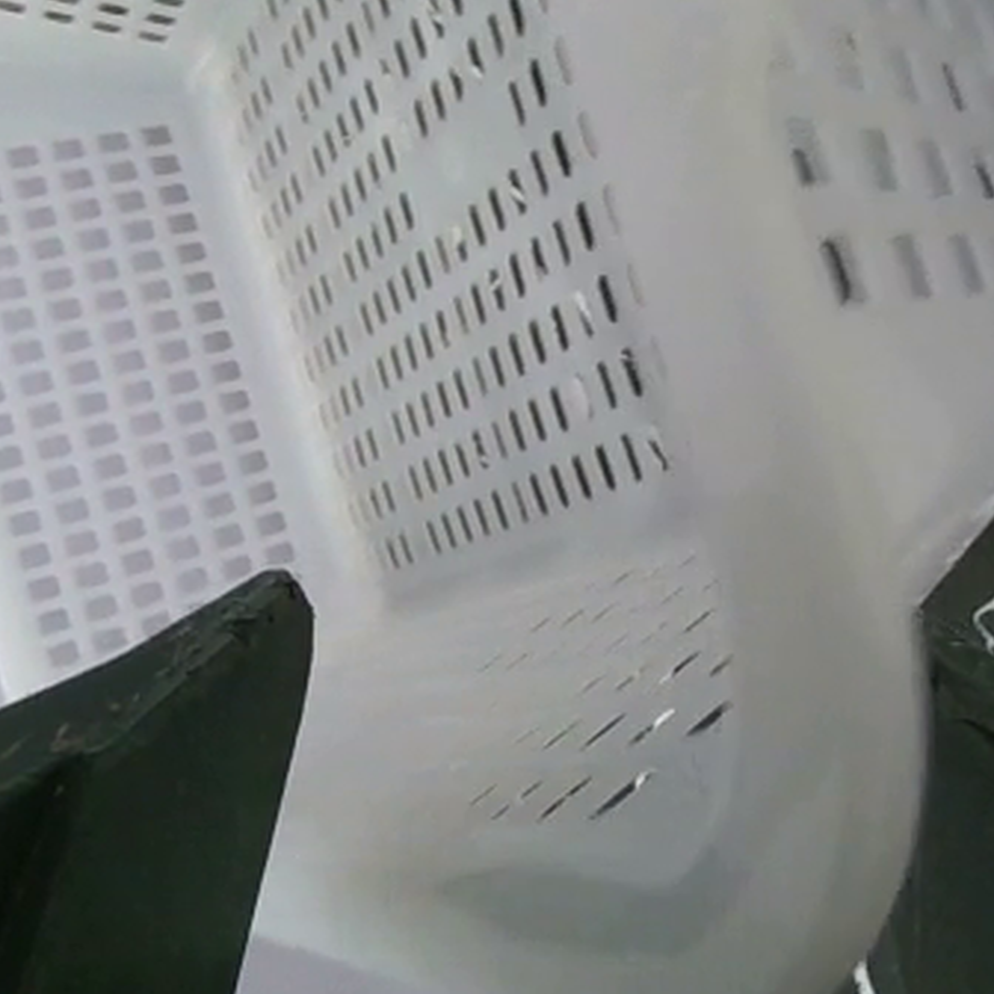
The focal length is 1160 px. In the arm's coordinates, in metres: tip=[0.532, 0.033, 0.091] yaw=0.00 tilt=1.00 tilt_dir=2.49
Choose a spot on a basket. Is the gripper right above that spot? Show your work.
Basket: pixel (457, 176)
Spot straight below the gripper: (914, 483)
Offset right in the image: about -0.132 m
Offset up in the image: about 0.040 m
Image right, in the arm's axes = (cos(yaw), sin(yaw)) = (cos(0.00), sin(0.00)) = (1.000, 0.000)
Image up, in the arm's axes = (-sin(yaw), cos(yaw)) = (0.000, 1.000)
Move = offset right * image right + offset up * image up = -0.132 * (1.000, 0.000) + 0.040 * (0.000, 1.000) = (-0.132, 0.040) m
New position = tip + move = (0.532, 0.033) + (-0.132, 0.040) = (0.400, 0.073) m
Distance to move = sqrt((-0.132)^2 + 0.040^2) = 0.138 m
Lined up (within 0.02 m)? 0.138 >= 0.02, so no
